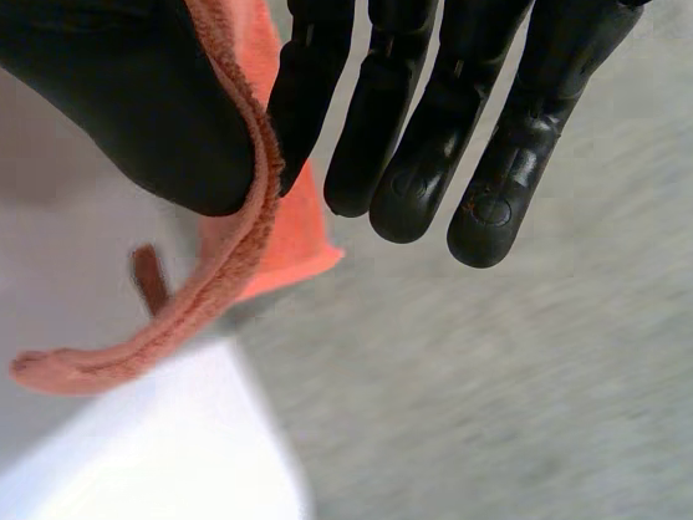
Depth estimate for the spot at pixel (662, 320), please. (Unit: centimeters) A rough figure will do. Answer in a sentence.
The spot at pixel (662, 320) appears at a camera distance of 53 centimeters.
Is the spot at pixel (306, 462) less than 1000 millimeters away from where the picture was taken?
Yes
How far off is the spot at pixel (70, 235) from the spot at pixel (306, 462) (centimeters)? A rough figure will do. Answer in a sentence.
The Euclidean distance from the spot at pixel (306, 462) to the spot at pixel (70, 235) measures 38 centimeters.
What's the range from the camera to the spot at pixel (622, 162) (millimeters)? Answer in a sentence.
Seen from the camera, the spot at pixel (622, 162) lies at a depth of 512 millimeters.
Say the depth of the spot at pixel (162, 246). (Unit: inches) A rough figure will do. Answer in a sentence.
The camera is separated from the spot at pixel (162, 246) by 20 inches.
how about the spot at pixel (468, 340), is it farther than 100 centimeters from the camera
No
